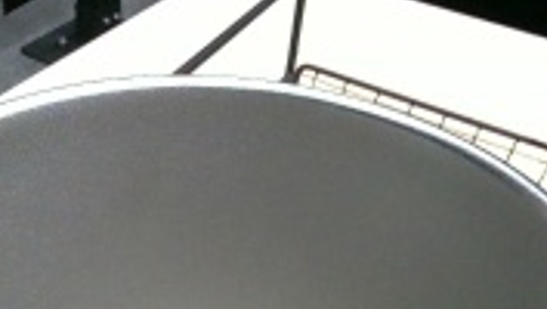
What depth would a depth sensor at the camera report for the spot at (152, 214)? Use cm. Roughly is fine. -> 10
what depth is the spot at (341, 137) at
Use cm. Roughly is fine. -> 10
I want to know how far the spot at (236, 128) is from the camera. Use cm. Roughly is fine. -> 10
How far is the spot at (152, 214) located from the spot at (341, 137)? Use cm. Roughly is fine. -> 3
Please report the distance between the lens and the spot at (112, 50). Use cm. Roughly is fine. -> 44
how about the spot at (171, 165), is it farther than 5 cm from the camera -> Yes.
